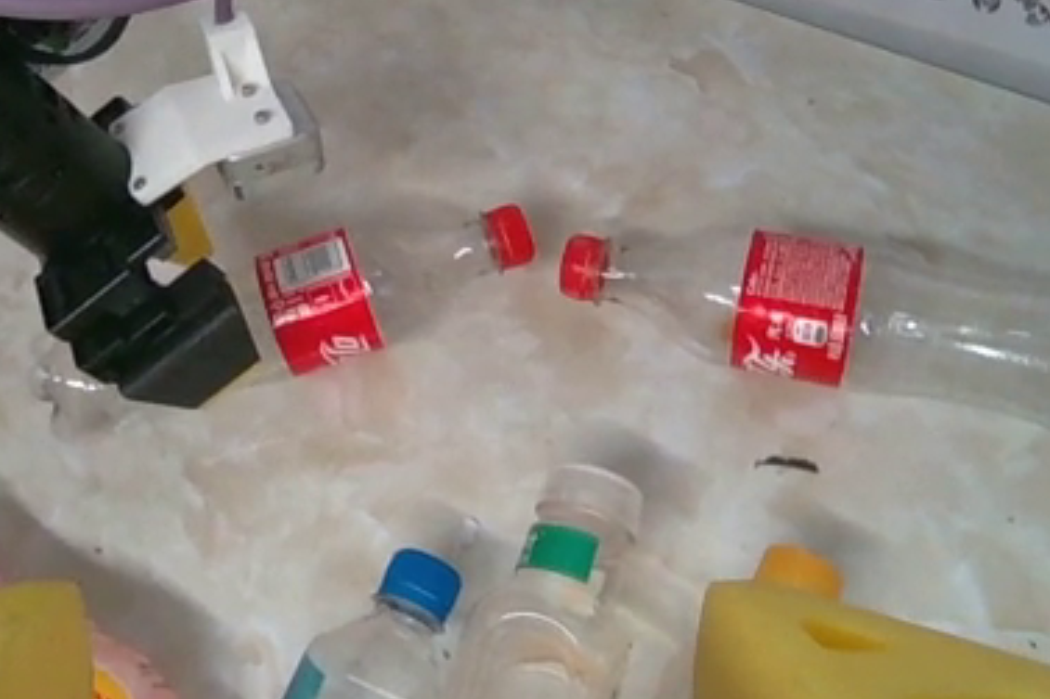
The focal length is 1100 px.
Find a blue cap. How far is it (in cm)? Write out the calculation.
Pixel: (421, 583)
Edge pixels: (389, 569), (456, 597)
Span in the image = √((456 − 389)² + (597 − 569)²) = 73 px
Actual span ≈ 2.8 cm
Distance from the camera = focal length × actual span / span in the image = 1100 × 2.8 / 73 = 42.2 cm
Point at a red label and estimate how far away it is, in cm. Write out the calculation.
Pixel: (797, 285)
Edge pixels: (785, 374), (810, 240)
Span in the image = √((810 − 785)² + (374 − 240)²) = 136 px
Actual span ≈ 5.7 cm
Distance from the camera = focal length × actual span / span in the image = 1100 × 5.7 / 136 = 46.1 cm
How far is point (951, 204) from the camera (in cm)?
52.4
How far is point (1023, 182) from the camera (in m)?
0.523
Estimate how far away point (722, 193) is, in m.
0.556
